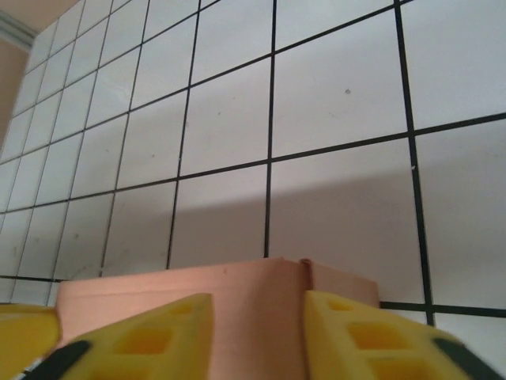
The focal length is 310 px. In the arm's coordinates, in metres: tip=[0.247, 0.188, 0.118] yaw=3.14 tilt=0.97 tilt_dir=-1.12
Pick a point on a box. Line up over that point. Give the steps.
Box: pixel (258, 334)
Going straight down, the gripper lands at: (272, 308)
Offset right in the picture ≈ -0.005 m
Offset up in the picture ≈ -0.008 m
Picture right, in the arm's axes = (cos(yaw), sin(yaw)) = (cos(3.14), sin(3.14)) = (-1.000, 0.002)
Picture up, in the arm's axes = (-sin(yaw), cos(yaw)) = (-0.002, -1.000)
Move = offset right × picture right + offset up × picture up = -0.005 × (-1.000, 0.002) + (-0.008) × (-0.002, -1.000) = (0.005, 0.008) m
New position = tip + move = (0.247, 0.188) + (0.005, 0.008) = (0.252, 0.196) m
Distance to move = √(0.005² + 0.008²) = 0.009 m
Lined up before moving (within 0.02 m)? 0.009 < 0.02, so yes
